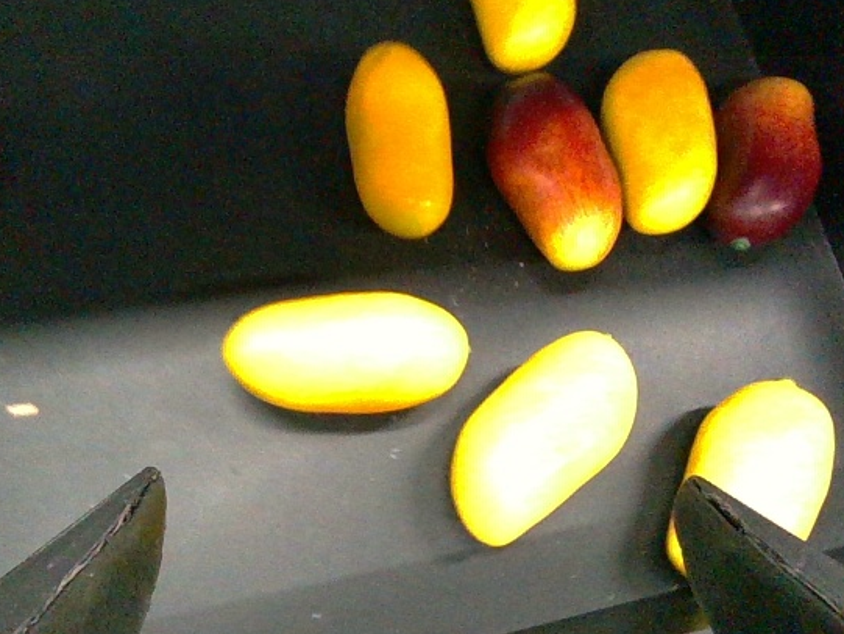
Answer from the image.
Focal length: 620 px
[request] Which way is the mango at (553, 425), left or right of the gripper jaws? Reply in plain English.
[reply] Pretty sure it's right.
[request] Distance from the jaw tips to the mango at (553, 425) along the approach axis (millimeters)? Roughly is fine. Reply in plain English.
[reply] That'd be 158 millimetres.
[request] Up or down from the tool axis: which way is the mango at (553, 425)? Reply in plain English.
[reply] You'd move down.
